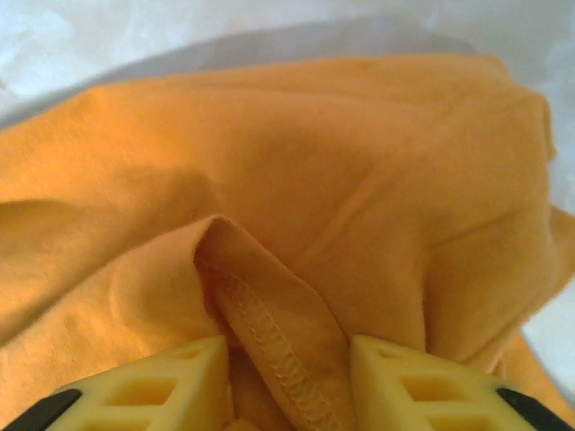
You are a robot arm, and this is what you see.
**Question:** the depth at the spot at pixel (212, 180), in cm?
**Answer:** ~11 centimeters.

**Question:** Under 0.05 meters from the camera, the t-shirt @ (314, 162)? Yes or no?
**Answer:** No.

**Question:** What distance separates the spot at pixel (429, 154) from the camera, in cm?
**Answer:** ~9 centimeters.

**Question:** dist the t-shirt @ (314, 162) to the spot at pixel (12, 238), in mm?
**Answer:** ~111 millimeters.

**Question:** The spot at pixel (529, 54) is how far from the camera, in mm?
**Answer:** ~115 millimeters.

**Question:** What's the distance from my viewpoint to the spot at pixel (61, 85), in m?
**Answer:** ~0.13 meters.

